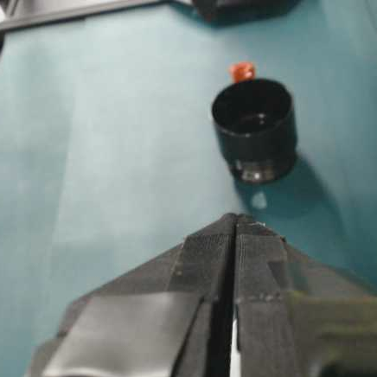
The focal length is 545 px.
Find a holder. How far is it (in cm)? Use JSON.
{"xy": [254, 121], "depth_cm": 51.3}
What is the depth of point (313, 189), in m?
0.48
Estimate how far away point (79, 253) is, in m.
0.47
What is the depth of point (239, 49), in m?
0.62
